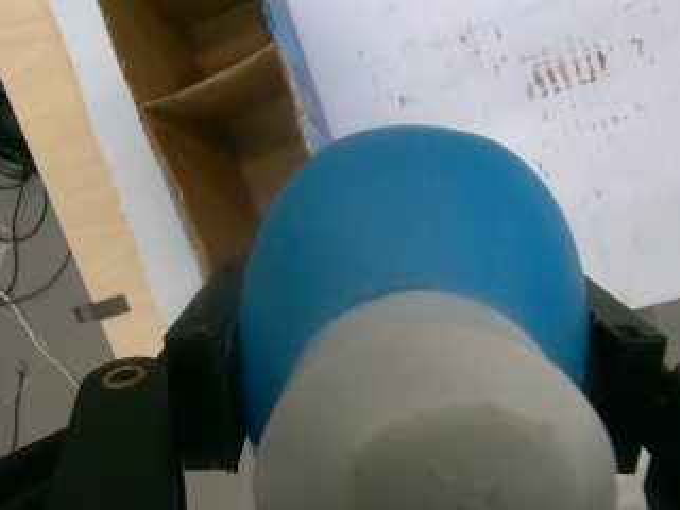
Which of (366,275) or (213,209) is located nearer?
(366,275)

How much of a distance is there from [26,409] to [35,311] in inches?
11.93

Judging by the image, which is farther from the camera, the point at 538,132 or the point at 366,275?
the point at 538,132

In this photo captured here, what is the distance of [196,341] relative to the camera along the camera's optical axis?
0.242 feet

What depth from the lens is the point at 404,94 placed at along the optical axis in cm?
43.7

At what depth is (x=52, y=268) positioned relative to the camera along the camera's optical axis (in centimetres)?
122.8

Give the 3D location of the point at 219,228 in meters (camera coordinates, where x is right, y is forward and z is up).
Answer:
(-0.093, 0.359, 0.021)

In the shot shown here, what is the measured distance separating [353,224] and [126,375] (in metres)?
0.042

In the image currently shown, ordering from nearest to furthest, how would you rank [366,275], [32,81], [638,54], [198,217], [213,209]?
[366,275] → [198,217] → [213,209] → [638,54] → [32,81]

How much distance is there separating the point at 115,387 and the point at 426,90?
42.2 centimetres

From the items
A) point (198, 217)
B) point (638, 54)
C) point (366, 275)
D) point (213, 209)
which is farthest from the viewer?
point (638, 54)

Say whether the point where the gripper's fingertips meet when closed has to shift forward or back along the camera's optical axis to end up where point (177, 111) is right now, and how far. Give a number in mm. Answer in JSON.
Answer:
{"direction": "forward", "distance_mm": 220}

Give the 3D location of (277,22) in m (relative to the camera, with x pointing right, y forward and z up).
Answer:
(-0.042, 0.305, 0.154)

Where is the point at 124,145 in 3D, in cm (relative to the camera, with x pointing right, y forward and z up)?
(-22.2, 47.7, 11.3)

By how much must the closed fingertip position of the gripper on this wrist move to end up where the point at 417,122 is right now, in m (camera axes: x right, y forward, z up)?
(0.063, 0.326, 0.134)

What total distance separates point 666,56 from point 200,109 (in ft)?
1.370

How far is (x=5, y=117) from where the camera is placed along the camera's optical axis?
1.121 metres

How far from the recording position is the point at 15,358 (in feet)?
4.238

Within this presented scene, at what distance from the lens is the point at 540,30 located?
1.358 ft

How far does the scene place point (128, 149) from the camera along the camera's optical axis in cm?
47.7

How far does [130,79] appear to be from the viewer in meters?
0.295

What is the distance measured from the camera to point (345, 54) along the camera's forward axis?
0.437m

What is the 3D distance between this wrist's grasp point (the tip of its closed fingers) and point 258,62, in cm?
22.4

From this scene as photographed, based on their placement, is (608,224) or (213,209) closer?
(213,209)

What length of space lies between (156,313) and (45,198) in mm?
888

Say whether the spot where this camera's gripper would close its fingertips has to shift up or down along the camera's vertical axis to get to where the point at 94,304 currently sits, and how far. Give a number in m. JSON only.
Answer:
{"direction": "down", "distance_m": 0.049}
